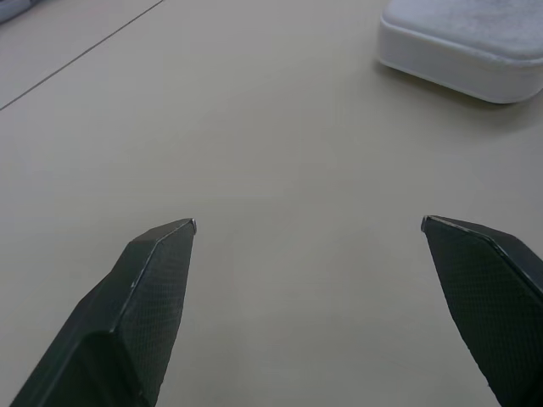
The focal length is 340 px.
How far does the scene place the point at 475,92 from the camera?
161mm

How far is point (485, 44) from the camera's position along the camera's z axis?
0.150 meters

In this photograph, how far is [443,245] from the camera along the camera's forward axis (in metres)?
0.089

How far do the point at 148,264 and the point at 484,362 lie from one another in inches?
2.92

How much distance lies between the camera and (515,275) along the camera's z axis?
63 mm

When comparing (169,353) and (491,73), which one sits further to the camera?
(491,73)

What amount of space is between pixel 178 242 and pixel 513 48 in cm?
16.1

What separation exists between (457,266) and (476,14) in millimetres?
142

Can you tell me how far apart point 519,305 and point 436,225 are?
0.034m

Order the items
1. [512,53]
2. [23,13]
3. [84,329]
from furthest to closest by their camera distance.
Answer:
1. [23,13]
2. [512,53]
3. [84,329]

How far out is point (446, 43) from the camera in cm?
15.6

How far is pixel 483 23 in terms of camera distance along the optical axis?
155 millimetres

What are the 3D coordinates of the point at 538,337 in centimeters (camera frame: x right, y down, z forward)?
(4.7, 2.3, 5.8)

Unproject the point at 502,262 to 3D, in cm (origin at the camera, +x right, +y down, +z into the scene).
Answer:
(4.6, 1.2, 6.6)

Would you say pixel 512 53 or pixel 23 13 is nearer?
pixel 512 53

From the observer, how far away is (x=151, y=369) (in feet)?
0.212

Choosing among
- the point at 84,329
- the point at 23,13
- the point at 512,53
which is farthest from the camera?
the point at 23,13

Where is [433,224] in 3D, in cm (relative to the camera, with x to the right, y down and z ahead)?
(4.6, 0.6, 9.4)

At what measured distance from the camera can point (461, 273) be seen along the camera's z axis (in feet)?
0.262

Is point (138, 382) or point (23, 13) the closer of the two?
point (138, 382)

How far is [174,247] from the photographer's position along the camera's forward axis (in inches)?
3.26

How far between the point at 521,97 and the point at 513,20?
3.5 cm
